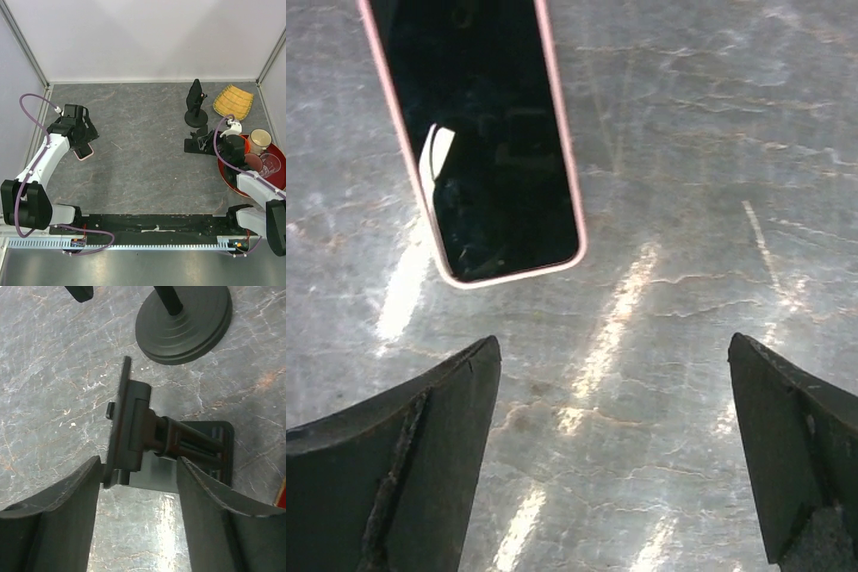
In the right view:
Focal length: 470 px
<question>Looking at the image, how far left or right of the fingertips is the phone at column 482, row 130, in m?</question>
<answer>Left 0.061 meters</answer>
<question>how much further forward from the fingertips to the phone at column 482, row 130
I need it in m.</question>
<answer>0.112 meters</answer>
